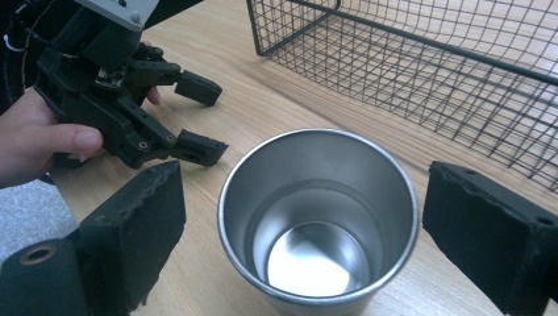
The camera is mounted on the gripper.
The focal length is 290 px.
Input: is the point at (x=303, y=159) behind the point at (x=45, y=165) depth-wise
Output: no
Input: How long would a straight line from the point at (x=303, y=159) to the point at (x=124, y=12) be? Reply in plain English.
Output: Between the point at (x=303, y=159) and the point at (x=124, y=12), the distance is 0.131 meters.
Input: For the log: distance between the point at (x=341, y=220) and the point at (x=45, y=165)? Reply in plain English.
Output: The segment joining the point at (x=341, y=220) and the point at (x=45, y=165) has a length of 0.214 meters.
